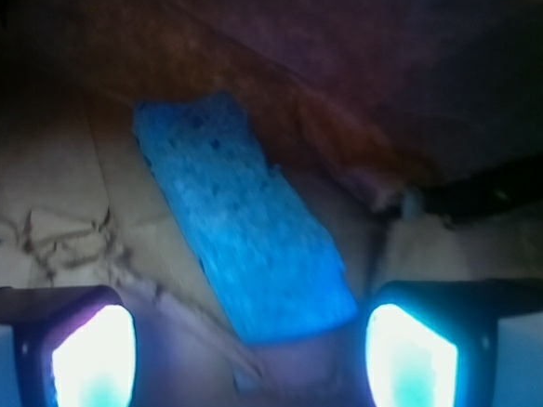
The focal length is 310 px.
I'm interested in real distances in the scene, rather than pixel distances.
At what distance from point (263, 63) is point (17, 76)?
0.273 feet

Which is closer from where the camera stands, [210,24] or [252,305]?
[252,305]

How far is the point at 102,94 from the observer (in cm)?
9.6

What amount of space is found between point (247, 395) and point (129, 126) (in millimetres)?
85

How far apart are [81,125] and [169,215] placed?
42 millimetres

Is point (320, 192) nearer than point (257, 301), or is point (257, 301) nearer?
point (257, 301)

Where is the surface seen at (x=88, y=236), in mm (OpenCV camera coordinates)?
(-51, 9, 80)

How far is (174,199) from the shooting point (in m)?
0.076

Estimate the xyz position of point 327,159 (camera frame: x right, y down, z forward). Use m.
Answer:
(0.017, -0.014, 0.096)

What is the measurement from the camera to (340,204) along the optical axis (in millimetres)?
93

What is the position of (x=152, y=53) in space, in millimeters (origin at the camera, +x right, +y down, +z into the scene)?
(-39, -50, 97)

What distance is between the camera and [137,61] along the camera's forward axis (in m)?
0.097

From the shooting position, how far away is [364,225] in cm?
9.5

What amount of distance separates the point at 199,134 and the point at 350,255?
54mm

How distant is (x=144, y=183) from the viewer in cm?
8.9

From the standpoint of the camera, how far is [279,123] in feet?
0.326

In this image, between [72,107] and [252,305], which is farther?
[72,107]

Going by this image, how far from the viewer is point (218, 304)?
8.0 cm

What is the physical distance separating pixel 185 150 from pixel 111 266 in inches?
1.46

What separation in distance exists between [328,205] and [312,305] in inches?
1.39

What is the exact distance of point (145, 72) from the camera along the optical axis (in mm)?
98
